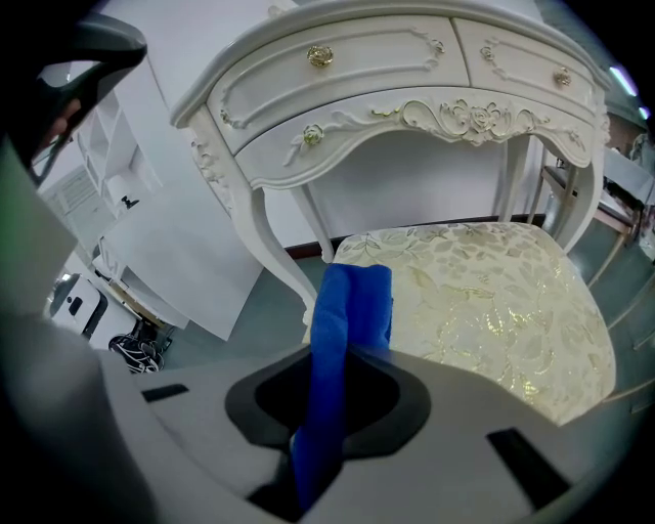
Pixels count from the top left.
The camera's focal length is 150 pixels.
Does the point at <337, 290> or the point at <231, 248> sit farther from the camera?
The point at <231, 248>
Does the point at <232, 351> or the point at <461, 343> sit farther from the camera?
The point at <232, 351>
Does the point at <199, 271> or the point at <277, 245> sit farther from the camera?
The point at <199, 271>
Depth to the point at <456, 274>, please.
Approximately 122 millimetres
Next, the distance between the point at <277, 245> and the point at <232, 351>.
Approximately 687 millimetres
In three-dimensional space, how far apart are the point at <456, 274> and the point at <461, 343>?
Approximately 65 millimetres
